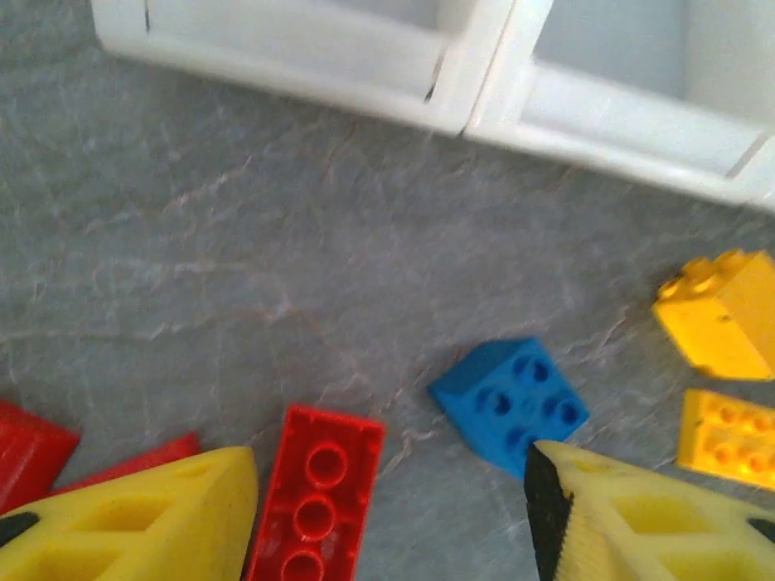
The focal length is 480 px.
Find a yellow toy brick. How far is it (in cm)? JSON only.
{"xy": [715, 309], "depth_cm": 17.8}
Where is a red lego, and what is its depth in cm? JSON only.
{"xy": [323, 475], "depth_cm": 14.9}
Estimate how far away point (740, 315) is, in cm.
17.6
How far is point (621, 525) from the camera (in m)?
0.061
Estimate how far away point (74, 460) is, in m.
0.154
